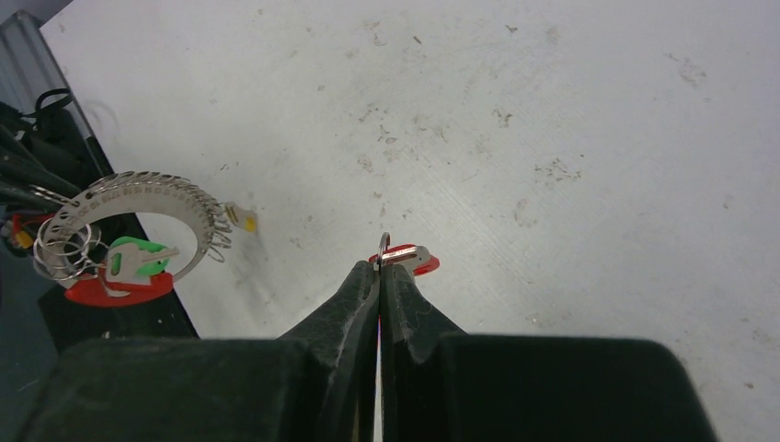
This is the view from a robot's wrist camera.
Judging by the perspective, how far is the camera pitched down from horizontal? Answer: 72°
